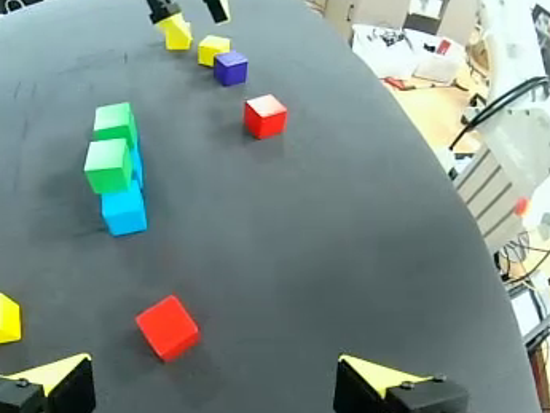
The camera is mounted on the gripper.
- How do the spot at <367, 48> and the bench near <247, 375> compare, which is closer to the camera?
- The bench near <247, 375> is nearer.
- At what distance from the camera does the spot at <222, 35> appear?
- Approximately 0.458 metres.
- Which of the spot at <370, 314> or the spot at <134, 364> is the shorter distance from the camera?
- It's the spot at <134, 364>.
- Range to the spot at <385, 211>?
- The depth is 0.310 metres.
